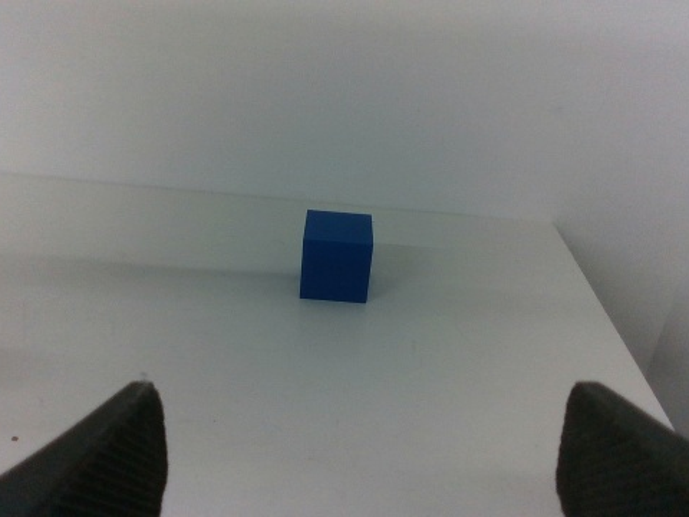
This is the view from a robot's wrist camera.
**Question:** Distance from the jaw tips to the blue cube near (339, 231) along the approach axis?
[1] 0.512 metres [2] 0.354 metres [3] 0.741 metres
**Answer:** 2

